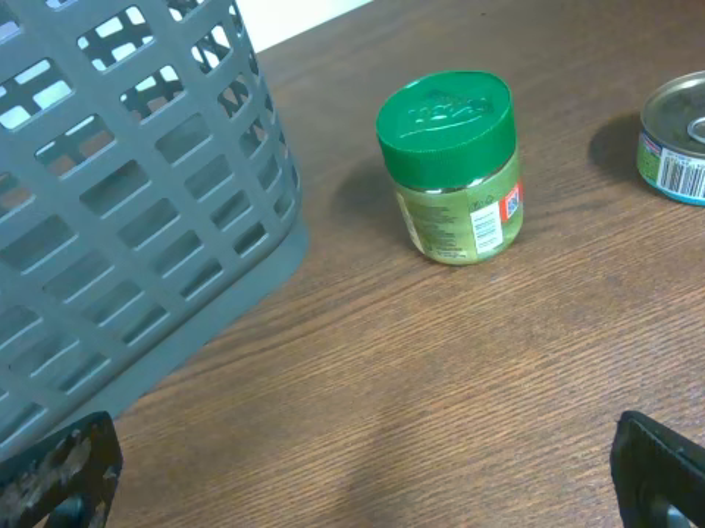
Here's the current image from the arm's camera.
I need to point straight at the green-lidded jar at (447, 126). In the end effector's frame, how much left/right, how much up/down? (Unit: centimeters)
right 3.5 / up 3.7
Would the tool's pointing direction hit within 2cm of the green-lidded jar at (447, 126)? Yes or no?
No.
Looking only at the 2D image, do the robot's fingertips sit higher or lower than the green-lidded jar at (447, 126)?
Lower.
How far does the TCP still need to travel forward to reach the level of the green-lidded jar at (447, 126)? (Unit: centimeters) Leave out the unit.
15.5
